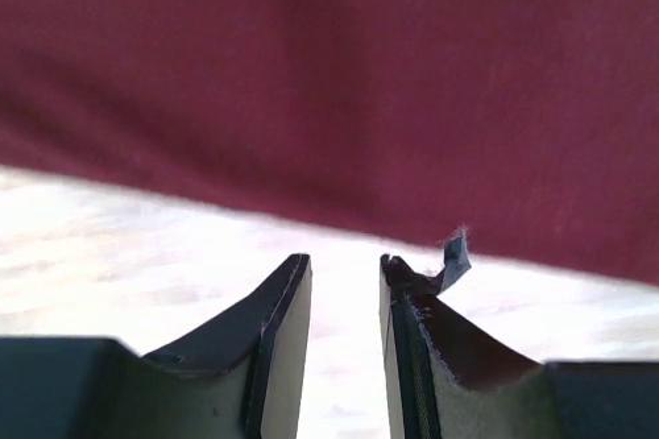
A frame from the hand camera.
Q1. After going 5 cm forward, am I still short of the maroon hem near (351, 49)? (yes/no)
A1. yes

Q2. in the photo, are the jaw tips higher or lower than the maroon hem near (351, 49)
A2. lower

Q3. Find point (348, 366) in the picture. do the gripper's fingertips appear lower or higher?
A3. higher

